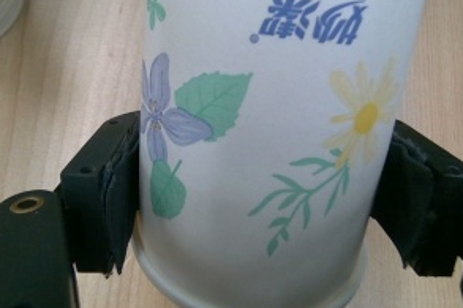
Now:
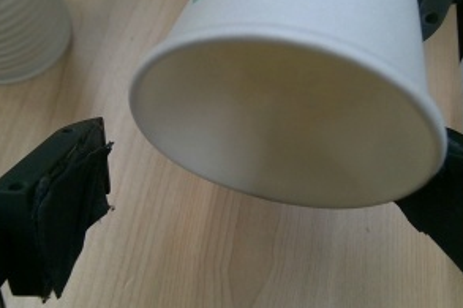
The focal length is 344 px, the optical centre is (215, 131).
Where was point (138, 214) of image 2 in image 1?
hidden
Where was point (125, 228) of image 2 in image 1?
hidden
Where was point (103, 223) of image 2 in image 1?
hidden
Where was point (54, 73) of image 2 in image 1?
[13, 38]
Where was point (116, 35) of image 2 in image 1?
out of view
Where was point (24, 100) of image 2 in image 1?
out of view
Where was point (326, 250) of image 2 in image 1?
hidden
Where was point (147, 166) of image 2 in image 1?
hidden
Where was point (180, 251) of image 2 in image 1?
hidden
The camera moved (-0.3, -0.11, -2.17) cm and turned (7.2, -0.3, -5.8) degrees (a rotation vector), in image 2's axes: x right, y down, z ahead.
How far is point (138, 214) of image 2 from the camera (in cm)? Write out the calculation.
Match in image 1: hidden, so can't triangulate
Estimated depth ≈ 17.8 cm
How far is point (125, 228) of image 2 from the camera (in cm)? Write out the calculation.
Match in image 1: hidden, so can't triangulate
Estimated depth ≈ 17.4 cm
